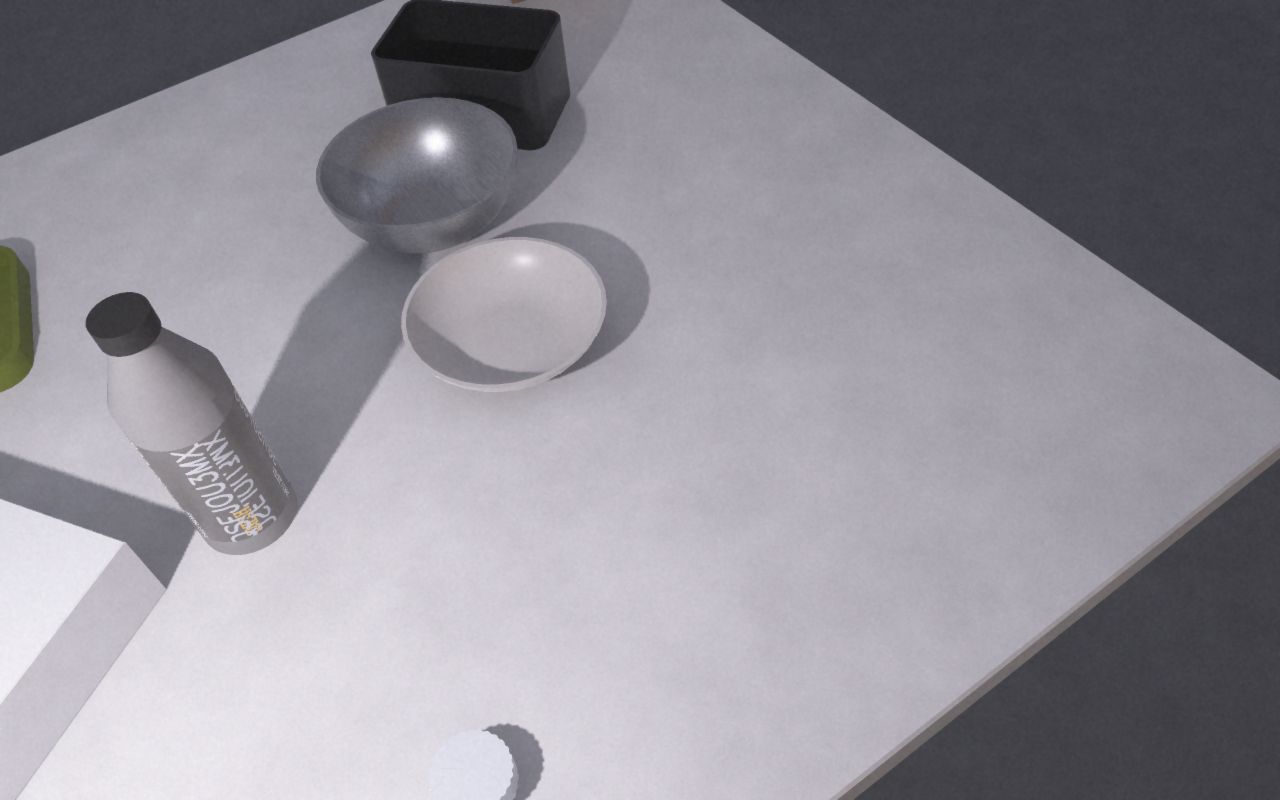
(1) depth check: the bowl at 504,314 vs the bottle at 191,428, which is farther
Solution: the bowl
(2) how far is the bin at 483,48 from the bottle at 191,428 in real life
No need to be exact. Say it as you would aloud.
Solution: four hundred sixty-eight millimetres
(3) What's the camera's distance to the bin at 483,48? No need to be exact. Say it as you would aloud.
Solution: eight hundred seventy millimetres
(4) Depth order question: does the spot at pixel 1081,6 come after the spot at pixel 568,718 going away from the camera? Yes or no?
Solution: yes
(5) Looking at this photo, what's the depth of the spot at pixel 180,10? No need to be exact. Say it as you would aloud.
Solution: two thousand two hundred fourteen millimetres
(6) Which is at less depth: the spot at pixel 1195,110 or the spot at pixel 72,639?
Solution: the spot at pixel 72,639
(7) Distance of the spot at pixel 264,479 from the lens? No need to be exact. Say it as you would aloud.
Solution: five hundred ninety-one millimetres
